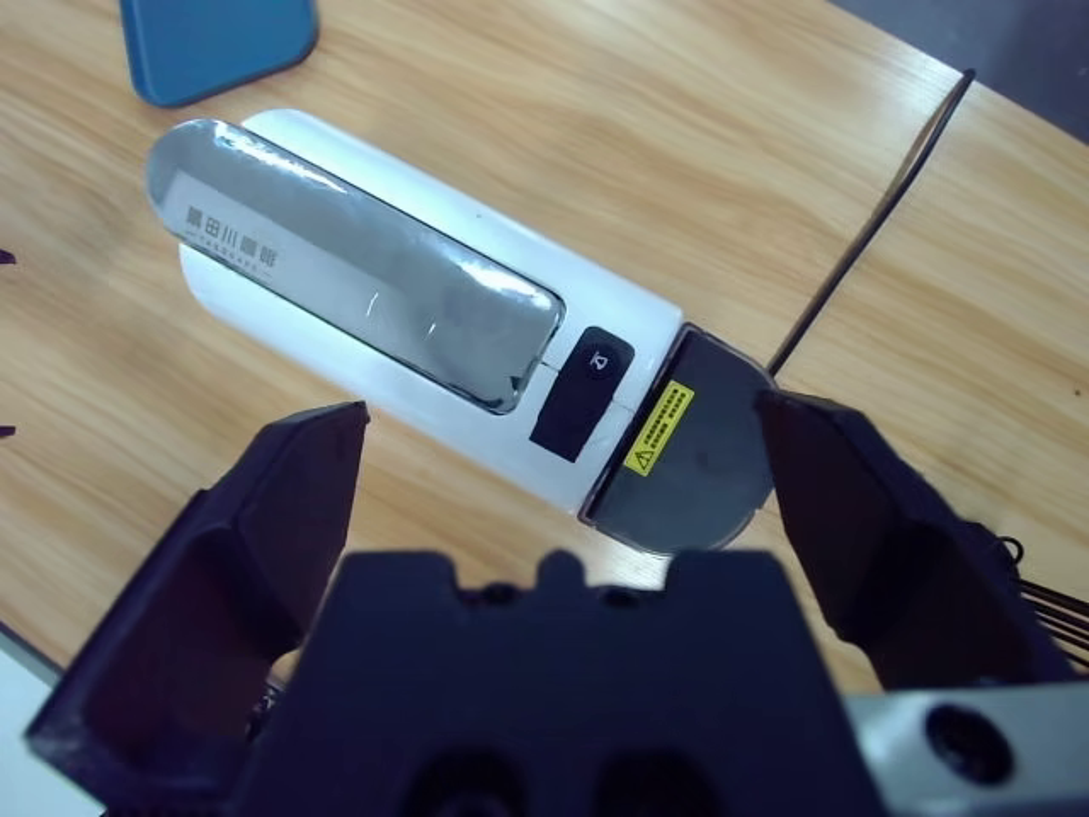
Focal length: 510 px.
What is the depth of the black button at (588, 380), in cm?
19.0
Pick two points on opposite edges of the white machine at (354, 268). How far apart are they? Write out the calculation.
Actual size ≈ 23.8 cm
Edge pixels: (149, 160), (673, 436)
Apparent size = √((673 - 149)² + (436 - 160)²) = 592 px
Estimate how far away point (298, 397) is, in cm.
41.8
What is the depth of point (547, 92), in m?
0.40
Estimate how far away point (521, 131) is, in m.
0.40
